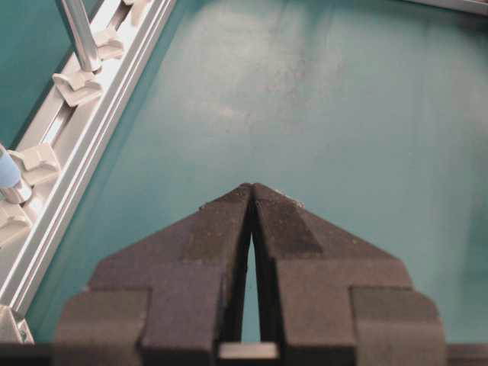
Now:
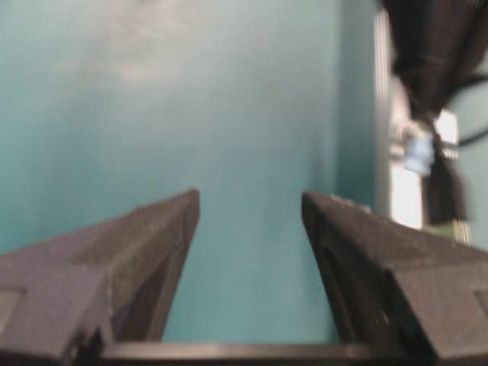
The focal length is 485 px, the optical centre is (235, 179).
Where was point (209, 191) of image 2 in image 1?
hidden
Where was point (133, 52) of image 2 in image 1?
[294, 105]
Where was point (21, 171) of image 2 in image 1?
[180, 204]
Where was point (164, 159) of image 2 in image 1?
[320, 213]
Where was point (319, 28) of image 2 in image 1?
[478, 107]
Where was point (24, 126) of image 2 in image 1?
[185, 161]
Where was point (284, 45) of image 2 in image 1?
[443, 119]
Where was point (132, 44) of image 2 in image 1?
[293, 98]
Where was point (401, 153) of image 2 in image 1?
out of view
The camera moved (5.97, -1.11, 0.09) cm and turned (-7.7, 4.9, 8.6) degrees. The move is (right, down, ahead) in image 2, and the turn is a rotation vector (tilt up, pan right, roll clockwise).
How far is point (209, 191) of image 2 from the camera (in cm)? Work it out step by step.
Match in image 1: hidden, so can't triangulate
Depth by eye ≈ 24.8 cm
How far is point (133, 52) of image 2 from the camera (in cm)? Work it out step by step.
Match in image 1: (294, 105)
Lens distortion: small
Without the rotation = (294, 105) rotated by (7.7, -4.9, -8.6) degrees = (237, 32)
Parallax in x = 237 - 133 = 104 px
Pixels from centre = 237 - 235 = 2 px
Depth = (focal length * move right - pixels from centre * move ahead) / parallax = (485 * 5.97 - 2 * 0.09) / 104 = (2895.45 - 0.18) / 104 = 2895.27 / 104 = 27.8 cm
